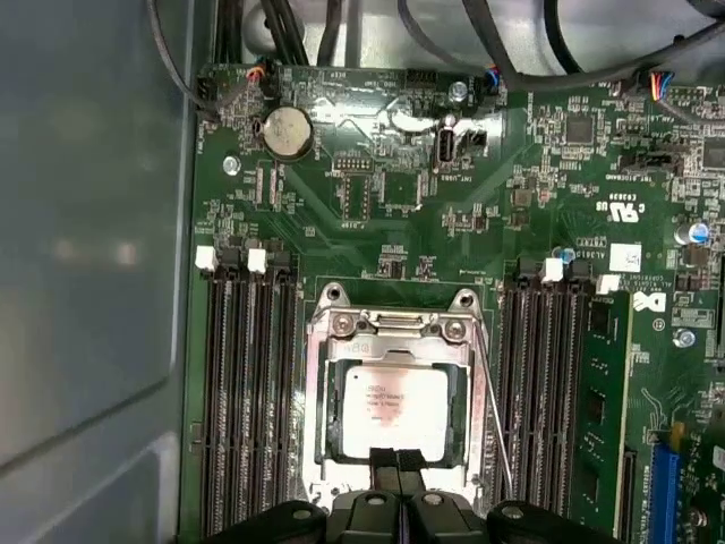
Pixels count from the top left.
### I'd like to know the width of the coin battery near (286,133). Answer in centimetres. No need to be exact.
Approx. 2 cm.

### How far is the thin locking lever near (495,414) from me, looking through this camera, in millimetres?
Approx. 188 mm.

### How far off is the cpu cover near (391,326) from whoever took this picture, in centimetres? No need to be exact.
Approx. 18 cm.

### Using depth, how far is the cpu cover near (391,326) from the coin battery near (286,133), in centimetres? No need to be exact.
Approx. 9 cm.

